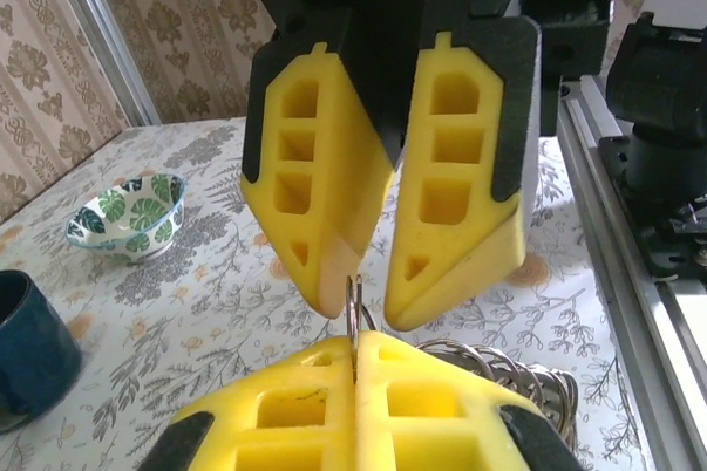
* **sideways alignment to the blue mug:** Left by 226 mm
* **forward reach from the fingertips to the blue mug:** 161 mm
